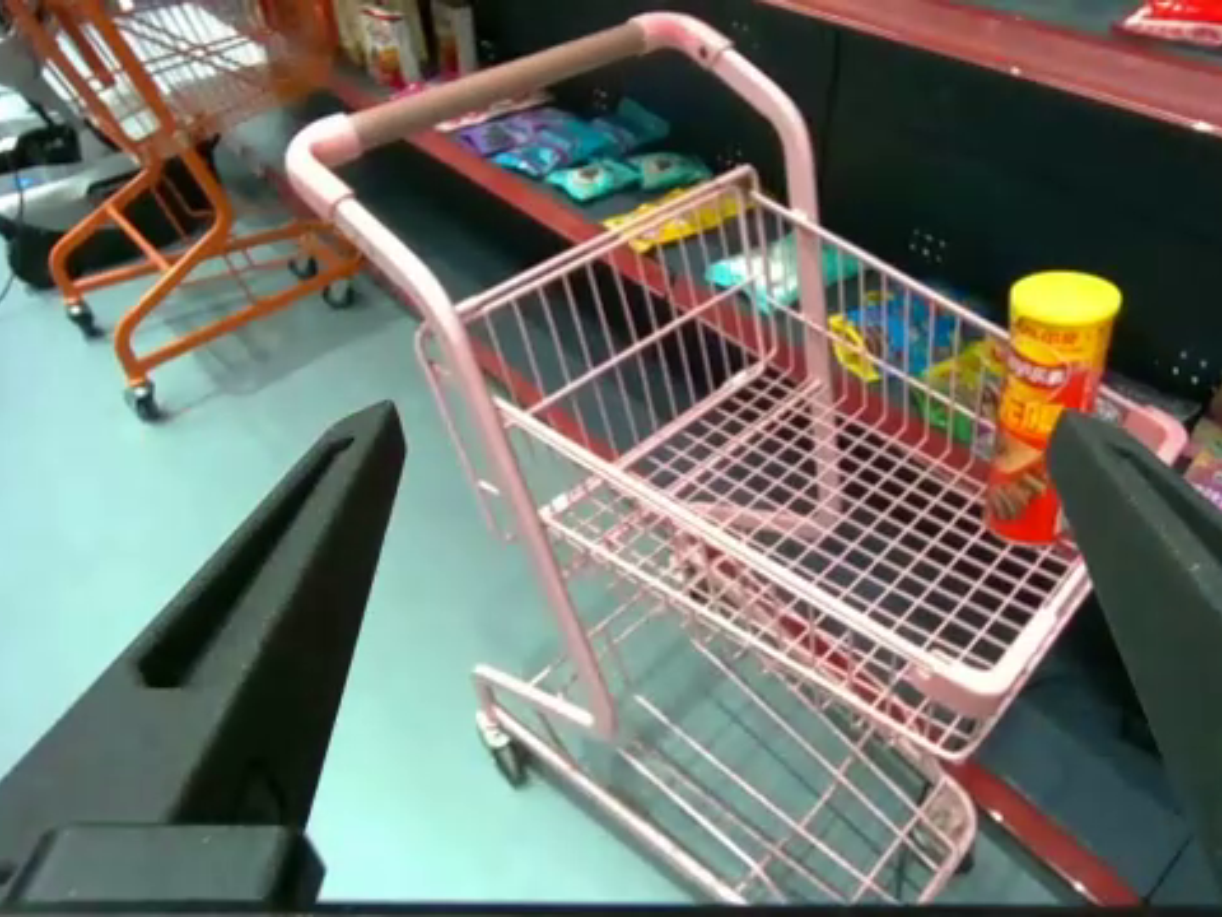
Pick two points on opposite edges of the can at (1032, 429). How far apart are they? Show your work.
Physical span ≈ 20.8 cm
Endpoints: (1005, 539), (1071, 274)
Apparent span = √((1071 - 1005)² + (539 - 274)²) = 273 px
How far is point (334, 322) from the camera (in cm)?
194.9
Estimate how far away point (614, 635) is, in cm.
128.9
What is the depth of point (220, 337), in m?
1.923
